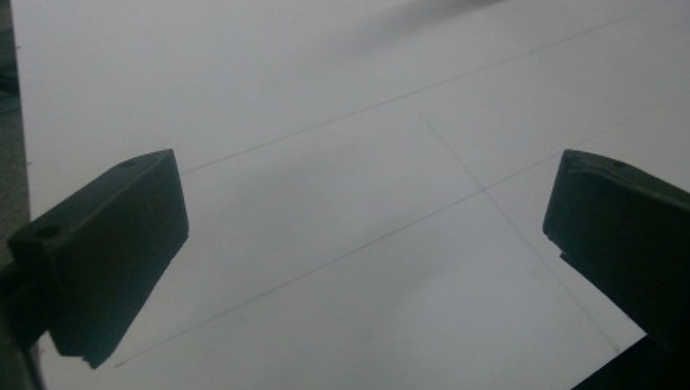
> Which is farther out, point (x=247, y=25) or point (x=381, y=151)?
point (x=247, y=25)
> Which is farther out, point (x=399, y=29) or point (x=168, y=337)?
point (x=399, y=29)
> Which is farther out, point (x=533, y=159) or point (x=349, y=372)?
point (x=533, y=159)
> Camera-to-point (x=362, y=87) range? Report lengths in metres.
0.273
